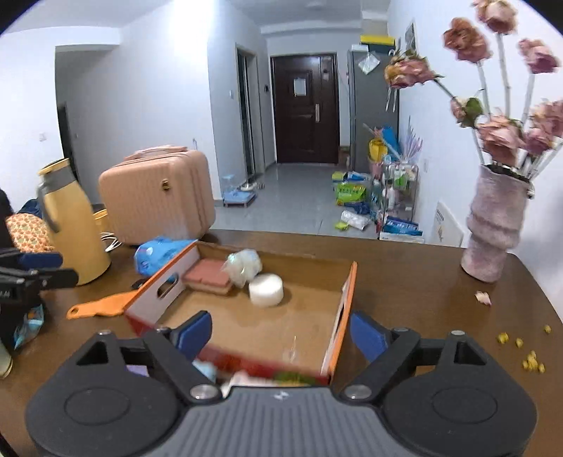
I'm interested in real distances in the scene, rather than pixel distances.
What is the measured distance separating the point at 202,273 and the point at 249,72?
4029 millimetres

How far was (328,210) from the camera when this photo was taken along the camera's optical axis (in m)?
2.743

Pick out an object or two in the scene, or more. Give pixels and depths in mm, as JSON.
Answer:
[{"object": "yellow thermos", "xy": [76, 225], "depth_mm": 473}, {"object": "orange spatula", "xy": [96, 306], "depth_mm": 454}, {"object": "white round puff", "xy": [266, 289], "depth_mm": 442}, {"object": "open cardboard box", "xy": [347, 291], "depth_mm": 382}, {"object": "red-brown sponge block", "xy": [207, 277], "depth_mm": 478}, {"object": "crumpled iridescent plastic ball", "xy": [242, 265], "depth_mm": 447}]

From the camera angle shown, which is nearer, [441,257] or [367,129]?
[441,257]

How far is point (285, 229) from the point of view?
7.960 ft

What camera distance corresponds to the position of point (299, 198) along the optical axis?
310.9 cm

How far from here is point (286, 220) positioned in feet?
8.565

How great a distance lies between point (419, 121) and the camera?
162.5cm

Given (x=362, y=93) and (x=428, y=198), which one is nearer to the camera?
(x=428, y=198)

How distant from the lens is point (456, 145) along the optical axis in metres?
1.024

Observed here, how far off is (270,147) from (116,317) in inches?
175.74

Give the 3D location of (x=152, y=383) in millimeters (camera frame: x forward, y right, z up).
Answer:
(55, -33, -33)

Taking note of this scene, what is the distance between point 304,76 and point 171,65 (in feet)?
8.210

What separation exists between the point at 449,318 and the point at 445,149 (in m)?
1.221

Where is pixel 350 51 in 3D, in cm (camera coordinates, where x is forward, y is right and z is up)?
(215.1, 73.8, 221.2)

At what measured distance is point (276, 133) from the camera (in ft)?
14.618

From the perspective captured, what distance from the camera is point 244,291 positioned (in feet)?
1.593

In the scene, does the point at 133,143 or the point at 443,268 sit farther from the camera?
the point at 133,143
